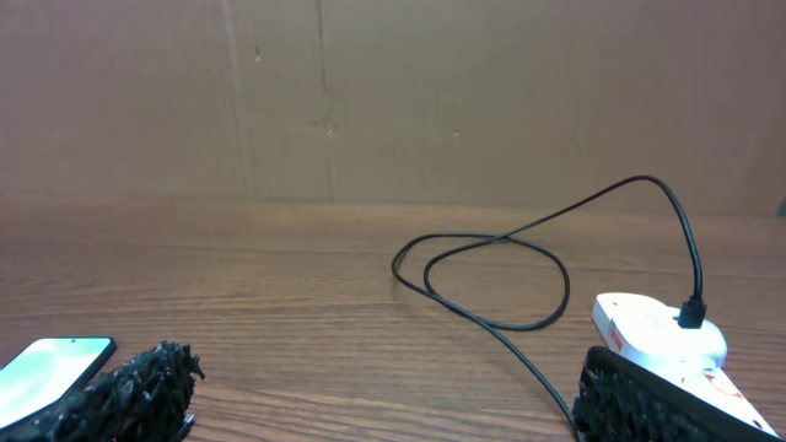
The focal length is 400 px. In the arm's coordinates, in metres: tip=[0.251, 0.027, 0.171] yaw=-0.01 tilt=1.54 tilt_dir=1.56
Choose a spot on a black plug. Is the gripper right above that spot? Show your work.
Black plug: at (693, 313)
Where the gripper would land: below the image
Error right in the image ≈ 0.212 m
Error up in the image ≈ 0.151 m
Image right, in the arm's axes = (cos(yaw), sin(yaw)) = (cos(-0.01), sin(-0.01)) = (1.000, -0.010)
Image up, in the arm's axes = (-sin(yaw), cos(yaw)) = (0.010, 1.000)
Move = error right * image right + error up * image up = 0.212 * (1.000, -0.010) + 0.151 * (0.010, 1.000) = (0.214, 0.149) m
New position = tip + move = (0.251, 0.027) + (0.214, 0.149) = (0.465, 0.176) m
Distance to move = sqrt(0.214^2 + 0.149^2) = 0.261 m
Lined up (within 0.02 m)? 0.261 >= 0.02, so no
